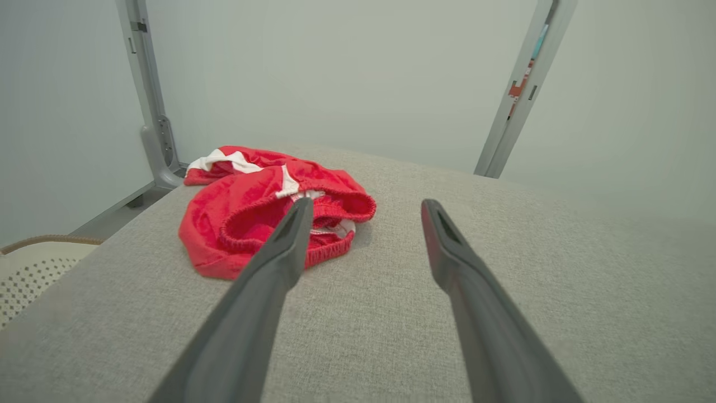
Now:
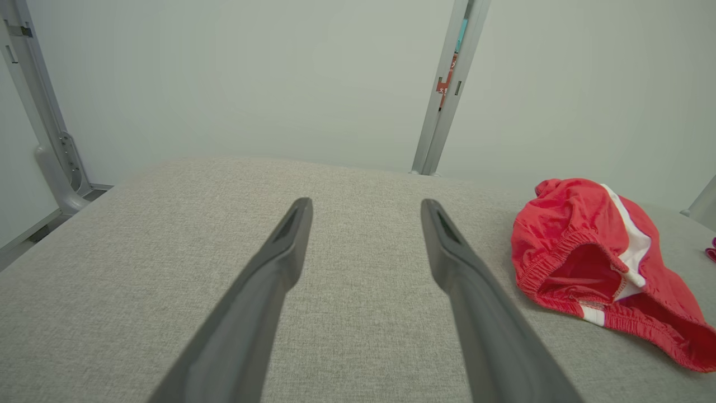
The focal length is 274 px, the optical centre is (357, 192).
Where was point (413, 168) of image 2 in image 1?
[476, 172]
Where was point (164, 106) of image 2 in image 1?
[247, 98]
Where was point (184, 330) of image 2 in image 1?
hidden
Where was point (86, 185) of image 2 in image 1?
[176, 163]
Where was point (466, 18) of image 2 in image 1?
[547, 23]
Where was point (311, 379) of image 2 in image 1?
[396, 343]
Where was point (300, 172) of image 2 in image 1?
[373, 163]
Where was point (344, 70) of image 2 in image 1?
[416, 71]
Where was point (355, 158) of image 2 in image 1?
[417, 157]
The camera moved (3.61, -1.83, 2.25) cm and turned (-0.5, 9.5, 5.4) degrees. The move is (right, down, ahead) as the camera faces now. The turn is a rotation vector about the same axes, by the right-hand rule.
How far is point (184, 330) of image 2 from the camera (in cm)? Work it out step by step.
In image 1: hidden, so can't triangulate
Depth by eye ~ 19.3 cm
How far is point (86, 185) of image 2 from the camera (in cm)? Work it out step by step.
In image 1: (176, 163)
Lens distortion: too large to triangulate
Depth by eye ~ 78.3 cm
